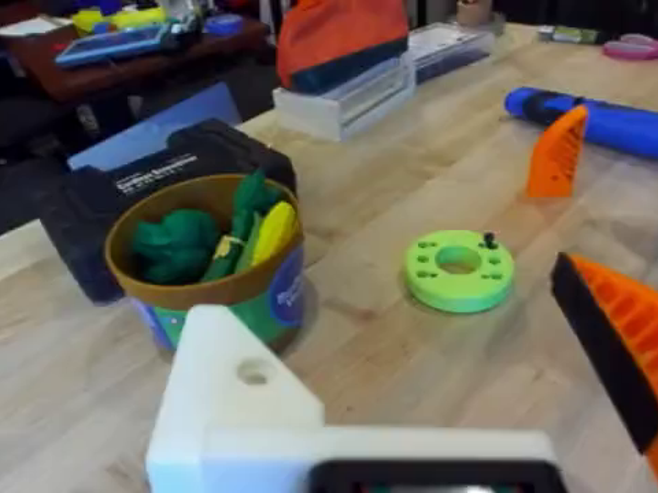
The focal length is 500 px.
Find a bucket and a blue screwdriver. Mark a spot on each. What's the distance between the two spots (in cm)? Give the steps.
Bucket: at (262, 292), depth ≈ 32.2 cm
Blue screwdriver: at (640, 132), depth ≈ 51.4 cm
Offset in the image plane ≈ 39.6 cm
Depth offset = 51.4 − 32.2 = 19.2 cm
Straight-line distance = √(offset in the image plane² + depth offset²) = √(39.6² + 19.2²) = 44.0 cm
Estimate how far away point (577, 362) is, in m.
0.343
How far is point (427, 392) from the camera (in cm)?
33.8
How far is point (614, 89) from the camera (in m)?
0.675
